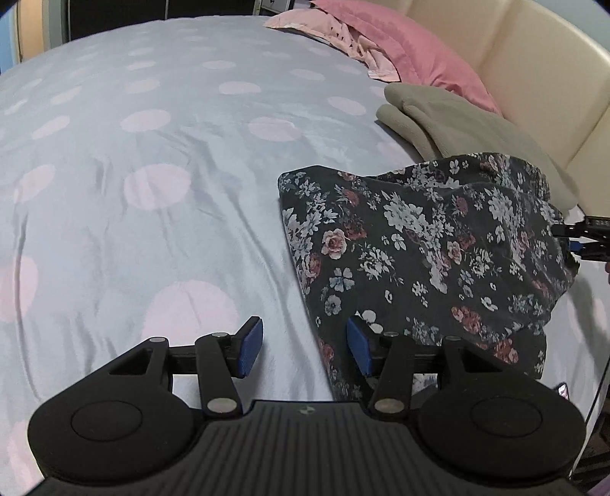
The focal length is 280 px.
Given 18 cm, is the folded olive-beige cloth at (457,122) nearer the camera than that?
A. Yes
B. No
Answer: B. No
What's the z-distance of the dark floral garment at (419,244) from the camera?
A. 75 cm
B. 40 cm
C. 21 cm
D. 140 cm
Answer: C. 21 cm
What's the camera's distance to the spot at (205,69)?
A. 24 cm
B. 45 cm
C. 86 cm
Answer: B. 45 cm
How far away from the viewer does the spot at (367,76) sit?
A. 290 cm
B. 134 cm
C. 62 cm
Answer: C. 62 cm
What's the camera's distance to the spot at (246,269)?
A. 35 cm
B. 22 cm
C. 9 cm
D. 14 cm
Answer: B. 22 cm
Is the spot at (173,263) at less than 14 cm from the camera?
A. Yes
B. No
Answer: B. No
